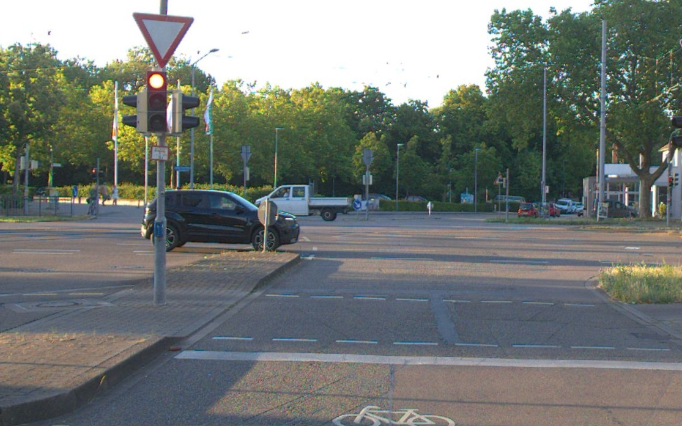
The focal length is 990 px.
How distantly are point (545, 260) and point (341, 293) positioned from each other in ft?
34.0

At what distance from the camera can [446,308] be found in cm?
1483

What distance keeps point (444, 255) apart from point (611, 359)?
632 inches

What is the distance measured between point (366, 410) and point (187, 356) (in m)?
2.96

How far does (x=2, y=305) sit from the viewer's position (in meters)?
14.7

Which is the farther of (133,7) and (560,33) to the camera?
(560,33)

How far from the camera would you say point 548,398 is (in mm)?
7971

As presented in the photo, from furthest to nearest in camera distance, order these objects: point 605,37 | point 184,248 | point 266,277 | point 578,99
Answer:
1. point 578,99
2. point 605,37
3. point 184,248
4. point 266,277

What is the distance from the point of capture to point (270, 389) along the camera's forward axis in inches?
329

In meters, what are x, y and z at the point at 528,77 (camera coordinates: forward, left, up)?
(64.63, -12.45, 8.59)

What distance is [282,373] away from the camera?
9176 millimetres

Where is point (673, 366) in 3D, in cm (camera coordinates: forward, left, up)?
(979, -338, -150)

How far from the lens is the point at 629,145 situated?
63.4 metres

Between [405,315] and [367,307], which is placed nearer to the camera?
[405,315]

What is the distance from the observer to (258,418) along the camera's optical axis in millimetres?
7213

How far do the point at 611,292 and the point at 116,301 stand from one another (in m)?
8.49

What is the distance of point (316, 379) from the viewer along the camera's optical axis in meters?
8.86

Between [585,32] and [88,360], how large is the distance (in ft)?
204

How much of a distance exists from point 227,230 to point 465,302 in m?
11.7

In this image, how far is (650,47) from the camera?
203 ft

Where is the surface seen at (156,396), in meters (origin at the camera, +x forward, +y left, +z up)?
(8.05, 1.45, -1.39)

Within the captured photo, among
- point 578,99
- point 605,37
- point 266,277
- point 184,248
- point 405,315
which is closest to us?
point 405,315

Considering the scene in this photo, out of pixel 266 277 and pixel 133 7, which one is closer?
pixel 133 7
